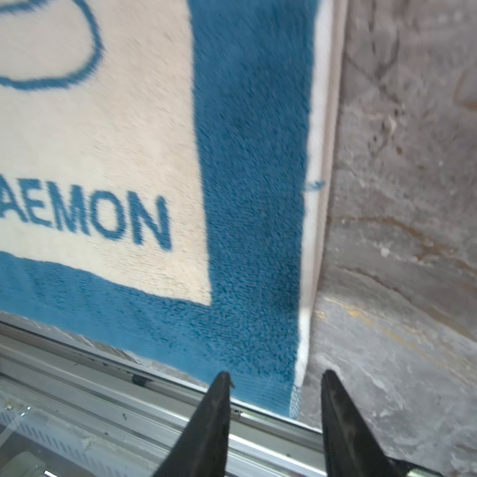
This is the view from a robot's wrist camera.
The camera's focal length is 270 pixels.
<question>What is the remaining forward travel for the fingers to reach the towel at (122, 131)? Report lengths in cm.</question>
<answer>5.9</answer>
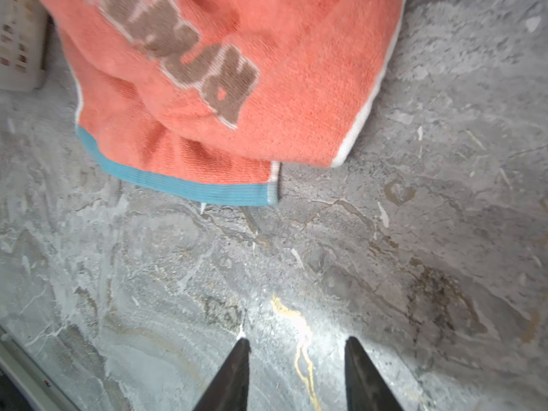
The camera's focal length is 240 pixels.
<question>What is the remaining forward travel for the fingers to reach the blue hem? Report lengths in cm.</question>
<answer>9.3</answer>
